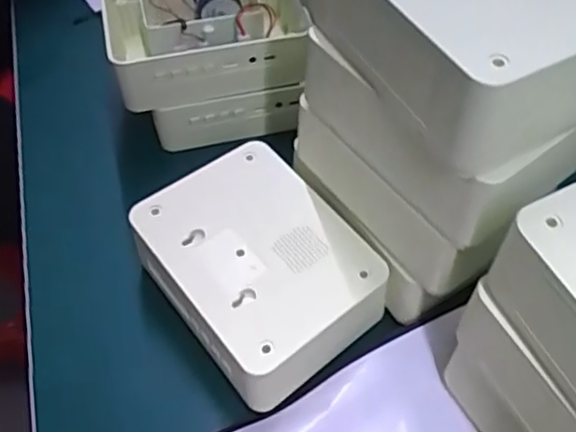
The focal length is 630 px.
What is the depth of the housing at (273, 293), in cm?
39.6
